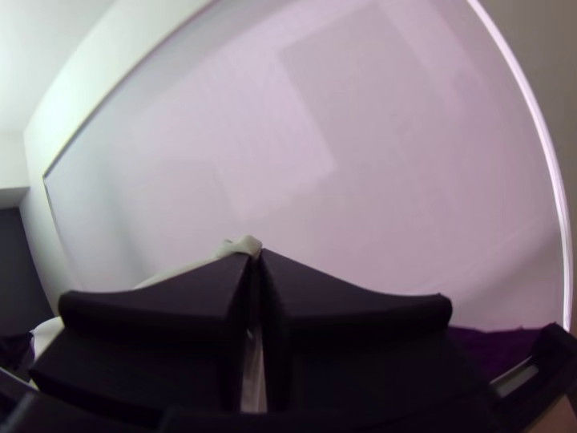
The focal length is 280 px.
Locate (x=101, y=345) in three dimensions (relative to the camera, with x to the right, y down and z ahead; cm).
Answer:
(-3.0, 2.3, 3.5)

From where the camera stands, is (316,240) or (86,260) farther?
(86,260)

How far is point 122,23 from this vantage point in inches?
27.67

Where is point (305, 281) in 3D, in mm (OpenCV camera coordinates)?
(4, 16, 64)

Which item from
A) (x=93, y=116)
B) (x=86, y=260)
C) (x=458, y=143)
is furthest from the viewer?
(x=86, y=260)

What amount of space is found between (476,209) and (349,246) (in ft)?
1.166

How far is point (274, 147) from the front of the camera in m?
0.689

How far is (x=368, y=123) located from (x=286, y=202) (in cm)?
28.7

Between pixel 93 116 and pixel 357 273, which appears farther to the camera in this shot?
pixel 93 116

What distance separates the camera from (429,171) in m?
0.609

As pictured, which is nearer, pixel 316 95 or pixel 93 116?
pixel 316 95

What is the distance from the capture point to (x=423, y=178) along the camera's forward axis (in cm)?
61.6

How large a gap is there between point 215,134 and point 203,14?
0.397 meters

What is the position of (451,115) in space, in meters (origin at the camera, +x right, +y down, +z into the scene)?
(0.415, -0.234, 0.566)

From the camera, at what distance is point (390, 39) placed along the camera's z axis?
1.837 ft

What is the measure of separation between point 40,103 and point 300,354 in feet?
5.452

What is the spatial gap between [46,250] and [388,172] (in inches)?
64.24

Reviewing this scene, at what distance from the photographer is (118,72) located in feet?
2.443

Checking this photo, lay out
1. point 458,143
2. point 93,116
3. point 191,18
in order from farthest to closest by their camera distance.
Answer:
1. point 93,116
2. point 191,18
3. point 458,143

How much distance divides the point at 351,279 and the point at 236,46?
27.98 inches

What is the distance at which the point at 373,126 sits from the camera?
621 mm

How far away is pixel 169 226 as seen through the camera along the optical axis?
0.811 meters

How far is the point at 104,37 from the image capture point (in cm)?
73.5
